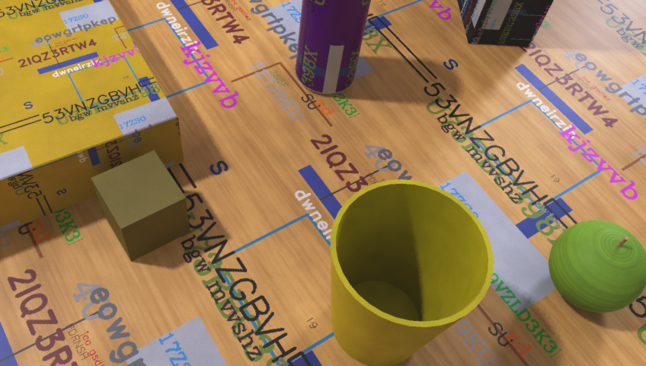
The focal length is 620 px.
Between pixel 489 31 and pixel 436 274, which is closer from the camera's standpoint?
pixel 436 274

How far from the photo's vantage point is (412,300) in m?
0.433

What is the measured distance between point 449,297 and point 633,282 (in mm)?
129

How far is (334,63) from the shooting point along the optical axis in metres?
0.506

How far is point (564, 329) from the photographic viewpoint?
440mm

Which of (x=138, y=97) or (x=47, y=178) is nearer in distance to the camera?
(x=47, y=178)

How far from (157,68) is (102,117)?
0.393ft

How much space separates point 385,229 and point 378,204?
0.028m

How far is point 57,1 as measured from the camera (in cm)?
48.9

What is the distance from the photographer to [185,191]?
470 millimetres

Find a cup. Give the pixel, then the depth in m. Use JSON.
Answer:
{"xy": [404, 269], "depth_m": 0.423}

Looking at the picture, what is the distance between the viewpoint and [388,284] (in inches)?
17.33

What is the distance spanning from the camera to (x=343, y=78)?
526mm

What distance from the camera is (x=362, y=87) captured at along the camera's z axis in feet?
1.806

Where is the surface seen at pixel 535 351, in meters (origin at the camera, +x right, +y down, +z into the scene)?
(0.147, 0.116, 0.428)

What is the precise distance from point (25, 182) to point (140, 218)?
8.2 cm

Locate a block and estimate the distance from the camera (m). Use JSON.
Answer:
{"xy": [142, 204], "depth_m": 0.406}

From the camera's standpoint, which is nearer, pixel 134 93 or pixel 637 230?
pixel 134 93

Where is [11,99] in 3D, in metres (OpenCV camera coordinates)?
(-0.216, -0.058, 0.430)
